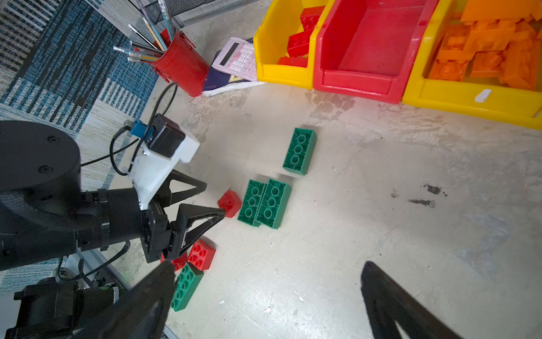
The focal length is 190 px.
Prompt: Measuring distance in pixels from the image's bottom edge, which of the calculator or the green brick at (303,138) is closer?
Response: The green brick

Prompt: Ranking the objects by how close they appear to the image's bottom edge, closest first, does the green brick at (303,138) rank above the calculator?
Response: Yes

